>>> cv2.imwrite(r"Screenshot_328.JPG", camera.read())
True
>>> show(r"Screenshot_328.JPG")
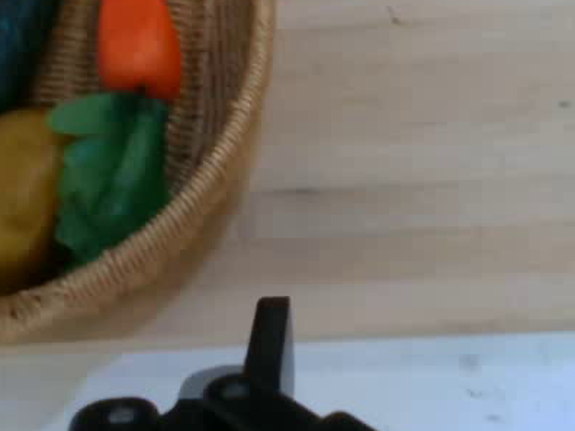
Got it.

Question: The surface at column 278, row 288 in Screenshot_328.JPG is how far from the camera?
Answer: 42 centimeters

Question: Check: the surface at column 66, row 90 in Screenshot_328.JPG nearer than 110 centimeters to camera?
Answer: yes

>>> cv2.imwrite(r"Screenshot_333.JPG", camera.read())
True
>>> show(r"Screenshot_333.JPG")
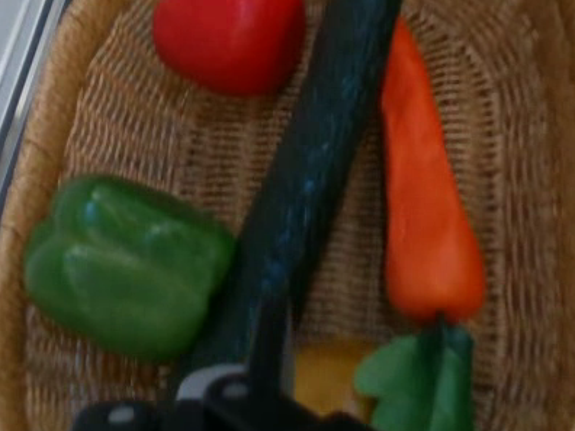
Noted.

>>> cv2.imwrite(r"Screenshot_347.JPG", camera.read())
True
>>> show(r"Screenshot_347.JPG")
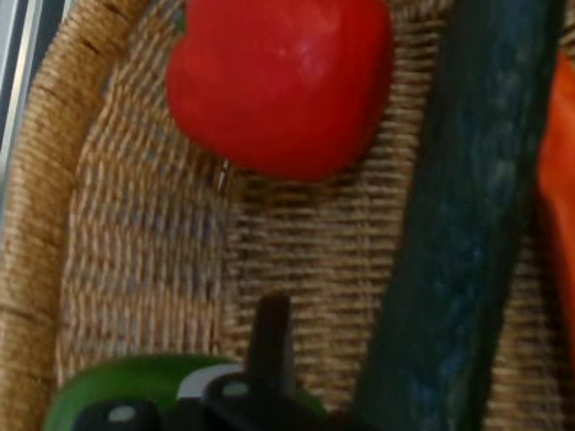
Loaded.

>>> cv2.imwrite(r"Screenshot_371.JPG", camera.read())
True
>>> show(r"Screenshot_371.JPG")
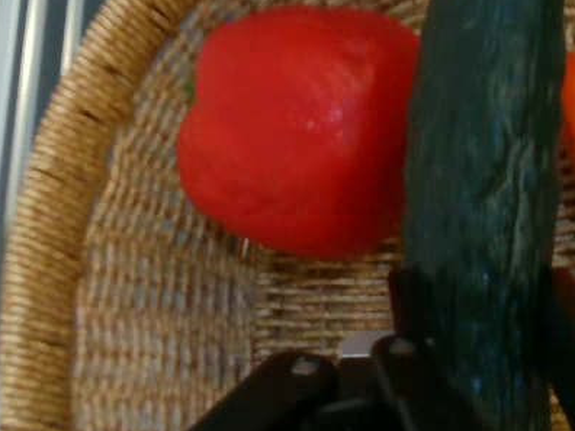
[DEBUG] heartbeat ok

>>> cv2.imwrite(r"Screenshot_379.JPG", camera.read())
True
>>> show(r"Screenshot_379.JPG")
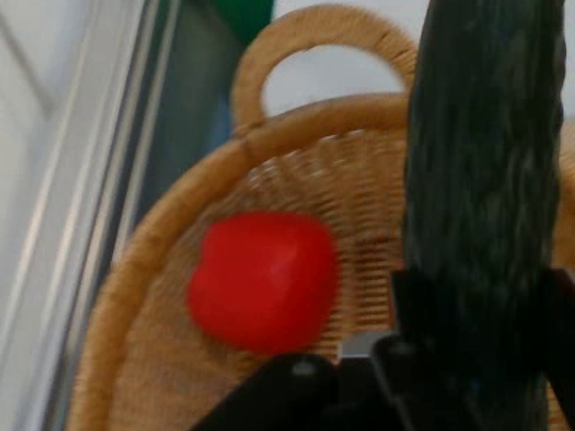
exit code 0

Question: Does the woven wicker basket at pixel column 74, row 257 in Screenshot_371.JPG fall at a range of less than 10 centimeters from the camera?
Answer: no

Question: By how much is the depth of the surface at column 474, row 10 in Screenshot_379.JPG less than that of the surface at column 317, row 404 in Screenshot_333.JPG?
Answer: 18 centimeters

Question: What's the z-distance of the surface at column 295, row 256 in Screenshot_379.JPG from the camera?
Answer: 42 centimeters

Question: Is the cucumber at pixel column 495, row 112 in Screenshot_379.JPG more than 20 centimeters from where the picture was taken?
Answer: no

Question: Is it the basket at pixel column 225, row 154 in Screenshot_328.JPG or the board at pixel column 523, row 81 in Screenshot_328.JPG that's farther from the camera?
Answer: the board

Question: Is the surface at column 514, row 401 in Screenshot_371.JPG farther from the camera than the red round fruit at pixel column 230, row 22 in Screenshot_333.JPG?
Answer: no

